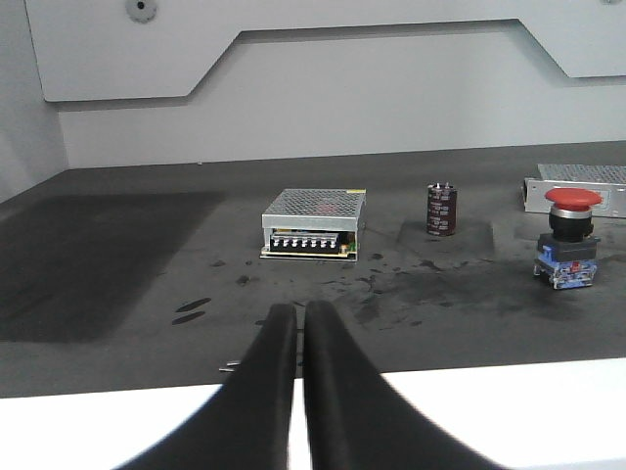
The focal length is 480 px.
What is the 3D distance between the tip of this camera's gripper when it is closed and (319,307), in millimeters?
12

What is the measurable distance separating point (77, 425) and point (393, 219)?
1.316ft

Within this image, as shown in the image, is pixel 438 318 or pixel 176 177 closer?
pixel 438 318

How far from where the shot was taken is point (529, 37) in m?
0.929

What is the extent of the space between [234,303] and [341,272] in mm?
104

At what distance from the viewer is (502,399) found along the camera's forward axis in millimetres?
240

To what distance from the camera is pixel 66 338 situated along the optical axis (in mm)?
356

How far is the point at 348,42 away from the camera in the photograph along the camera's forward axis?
0.916 meters

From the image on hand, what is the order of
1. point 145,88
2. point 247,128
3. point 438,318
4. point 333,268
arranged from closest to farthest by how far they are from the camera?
point 438,318, point 333,268, point 145,88, point 247,128

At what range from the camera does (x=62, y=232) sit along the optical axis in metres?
0.591

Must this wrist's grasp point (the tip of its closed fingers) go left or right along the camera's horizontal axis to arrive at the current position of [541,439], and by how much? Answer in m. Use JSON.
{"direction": "right", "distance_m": 0.106}

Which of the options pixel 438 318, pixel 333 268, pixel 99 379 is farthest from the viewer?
pixel 333 268

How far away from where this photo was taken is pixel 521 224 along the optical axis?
1.782 ft

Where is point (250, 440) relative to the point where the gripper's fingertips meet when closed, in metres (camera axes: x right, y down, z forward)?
(-0.007, 0.000, -0.055)

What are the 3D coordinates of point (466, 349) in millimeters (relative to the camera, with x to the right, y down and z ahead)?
(107, 90, 321)

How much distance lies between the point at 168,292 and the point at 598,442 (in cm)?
32.2

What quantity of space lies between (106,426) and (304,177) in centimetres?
56.8

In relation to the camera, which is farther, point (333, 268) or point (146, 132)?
point (146, 132)

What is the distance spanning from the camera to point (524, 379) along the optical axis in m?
0.253

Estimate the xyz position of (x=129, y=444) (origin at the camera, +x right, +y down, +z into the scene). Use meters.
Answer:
(-0.093, 0.124, 0.261)

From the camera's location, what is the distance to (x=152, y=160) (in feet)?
3.170

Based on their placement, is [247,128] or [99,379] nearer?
[99,379]

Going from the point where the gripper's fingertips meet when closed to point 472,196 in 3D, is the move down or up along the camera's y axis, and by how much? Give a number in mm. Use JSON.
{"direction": "up", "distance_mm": 53}

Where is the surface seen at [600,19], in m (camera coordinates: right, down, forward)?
(0.549, -0.359, 0.903)

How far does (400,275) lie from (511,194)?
0.314m

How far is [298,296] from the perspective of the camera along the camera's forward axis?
0.400 metres

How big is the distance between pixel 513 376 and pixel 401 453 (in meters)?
0.224
